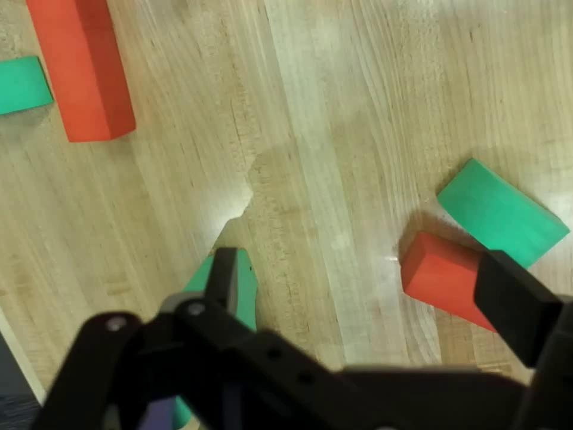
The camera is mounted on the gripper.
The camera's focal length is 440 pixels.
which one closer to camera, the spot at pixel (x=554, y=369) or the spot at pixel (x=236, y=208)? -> The spot at pixel (x=554, y=369), it seems.
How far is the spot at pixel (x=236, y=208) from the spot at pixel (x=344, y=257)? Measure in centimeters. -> That's roughly 9.7 cm.
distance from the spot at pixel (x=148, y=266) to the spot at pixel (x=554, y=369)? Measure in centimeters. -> 35.9 cm or so.
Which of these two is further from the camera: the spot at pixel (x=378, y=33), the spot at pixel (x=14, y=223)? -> The spot at pixel (x=14, y=223) is farther.
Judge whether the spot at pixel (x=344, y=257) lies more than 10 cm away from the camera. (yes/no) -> Yes.
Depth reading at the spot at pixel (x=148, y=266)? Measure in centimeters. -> Roughly 39.8 cm from the viewpoint.
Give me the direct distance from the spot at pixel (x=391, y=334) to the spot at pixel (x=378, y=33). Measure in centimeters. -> Looks like 24.0 cm.
